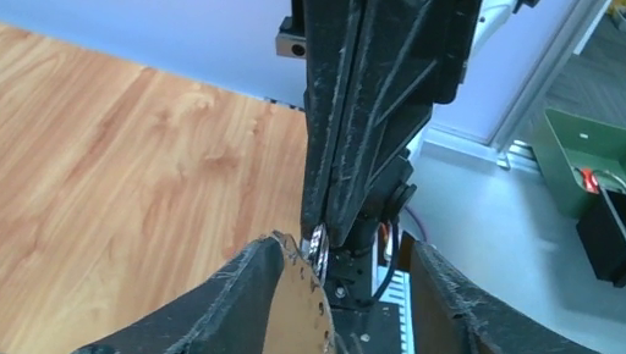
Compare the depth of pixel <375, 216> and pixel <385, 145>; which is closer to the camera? Pixel <385, 145>.
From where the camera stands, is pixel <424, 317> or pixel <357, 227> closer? Pixel <424, 317>.
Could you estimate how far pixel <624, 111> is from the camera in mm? 3281 mm.
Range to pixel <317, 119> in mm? 162 mm.
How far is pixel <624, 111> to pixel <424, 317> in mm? 3749 mm.
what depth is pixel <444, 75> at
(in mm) 201 mm.
